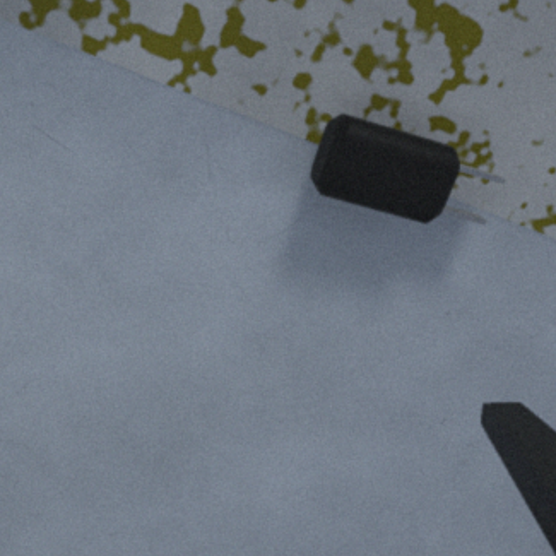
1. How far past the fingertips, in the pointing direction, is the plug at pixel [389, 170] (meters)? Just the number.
0.061
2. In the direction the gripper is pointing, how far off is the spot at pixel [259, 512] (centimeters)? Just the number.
7.8
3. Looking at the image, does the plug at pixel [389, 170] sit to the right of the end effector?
Yep
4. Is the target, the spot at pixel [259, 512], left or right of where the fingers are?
right
